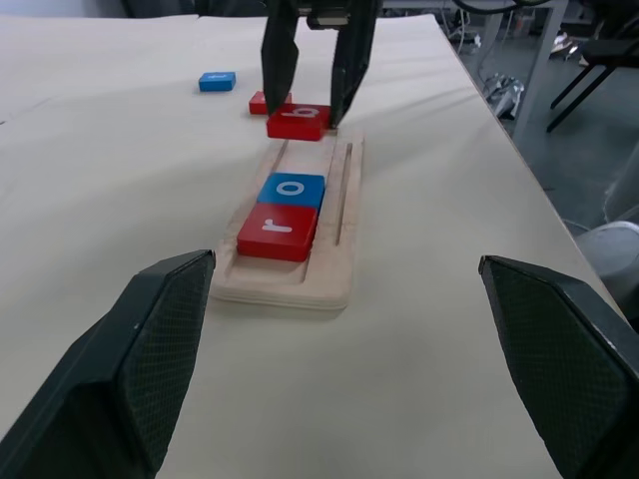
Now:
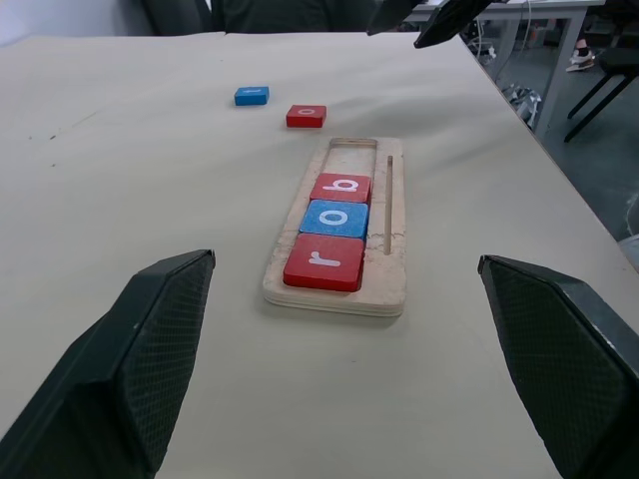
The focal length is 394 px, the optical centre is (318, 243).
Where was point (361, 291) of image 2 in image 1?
[305, 284]
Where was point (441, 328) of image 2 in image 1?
[388, 321]
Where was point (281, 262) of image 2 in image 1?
[225, 254]
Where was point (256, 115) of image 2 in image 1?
[219, 102]
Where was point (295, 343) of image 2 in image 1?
[236, 337]
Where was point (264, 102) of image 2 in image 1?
[229, 88]
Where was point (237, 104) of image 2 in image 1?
[201, 90]
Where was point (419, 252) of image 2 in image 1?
[374, 243]
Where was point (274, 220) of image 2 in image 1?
[228, 209]
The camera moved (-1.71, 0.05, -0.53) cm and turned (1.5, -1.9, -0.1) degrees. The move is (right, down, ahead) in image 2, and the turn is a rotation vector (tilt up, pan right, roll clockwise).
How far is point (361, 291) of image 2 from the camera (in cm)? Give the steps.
Same point in image 1: (305, 284)
Lens distortion: small
With the camera's turn undone = (305, 284) rotated by (-1.5, 1.9, 0.1) degrees = (318, 294)
Disparity in x = 318 - 361 = -43 px
Pixels from centre = 318 - 318 = 0 px
Depth = (focal length · move right - pixels from centre · move ahead) / disparity = (394 · (-1.71) - 0 · (-0.53)) / (-43) = (-673.74 - 0) / (-43) = -673.74 / (-43) = 15.7 cm
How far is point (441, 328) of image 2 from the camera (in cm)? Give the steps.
Same point in image 1: (388, 321)
Lens distortion: small
With the camera's turn undone = (388, 321) rotated by (-1.5, 1.9, 0.1) degrees = (402, 332)
Disparity in x = 402 - 441 = -39 px
Pixels from centre = 402 - 318 = 84 px
Depth = (focal length · move right - pixels from centre · move ahead) / disparity = (394 · (-1.71) - 84 · (-0.53)) / (-39) = (-673.74 - (-44.52)) / (-39) = -629.22 / (-39) = 16.1 cm
